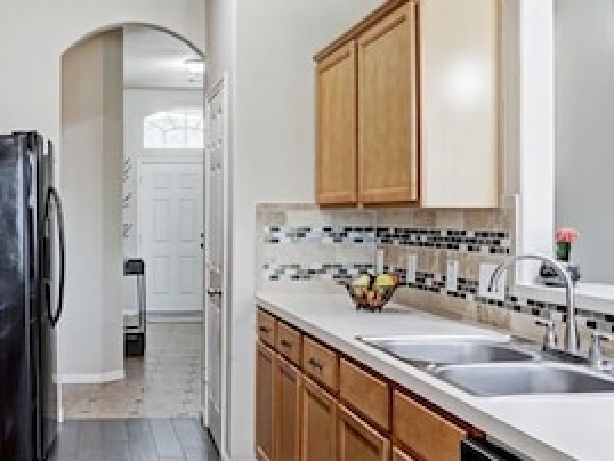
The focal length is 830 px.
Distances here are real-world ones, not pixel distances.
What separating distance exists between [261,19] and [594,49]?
2017 mm

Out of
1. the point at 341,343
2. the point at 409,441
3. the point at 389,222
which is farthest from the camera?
the point at 389,222

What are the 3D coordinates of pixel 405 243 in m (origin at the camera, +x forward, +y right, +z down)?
(3.87, 0.43, 0.05)

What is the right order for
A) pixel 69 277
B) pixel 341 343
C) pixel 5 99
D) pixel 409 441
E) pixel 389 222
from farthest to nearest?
pixel 69 277 > pixel 5 99 > pixel 389 222 > pixel 341 343 > pixel 409 441

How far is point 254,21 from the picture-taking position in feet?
13.5

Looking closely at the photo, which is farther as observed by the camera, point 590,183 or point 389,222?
point 590,183

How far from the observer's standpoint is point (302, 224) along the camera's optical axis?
420 cm

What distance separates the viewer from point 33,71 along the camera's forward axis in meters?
4.85

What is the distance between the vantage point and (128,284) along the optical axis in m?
8.97

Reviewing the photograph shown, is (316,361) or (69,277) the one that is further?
(69,277)

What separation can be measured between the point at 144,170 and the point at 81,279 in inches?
164

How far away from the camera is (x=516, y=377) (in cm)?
243

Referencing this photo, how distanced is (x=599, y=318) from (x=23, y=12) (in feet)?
12.6

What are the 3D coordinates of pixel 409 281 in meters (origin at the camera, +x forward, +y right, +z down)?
(3.82, 0.45, 0.23)

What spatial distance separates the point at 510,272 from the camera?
291cm

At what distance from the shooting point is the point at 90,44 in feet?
19.8

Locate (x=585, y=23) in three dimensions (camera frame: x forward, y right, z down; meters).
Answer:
(4.96, 1.57, -1.19)

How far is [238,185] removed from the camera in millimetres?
4129

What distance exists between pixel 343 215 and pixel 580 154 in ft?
5.33

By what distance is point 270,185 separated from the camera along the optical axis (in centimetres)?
417

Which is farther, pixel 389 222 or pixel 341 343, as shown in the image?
pixel 389 222

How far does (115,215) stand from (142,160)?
3.86 meters

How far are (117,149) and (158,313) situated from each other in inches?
160
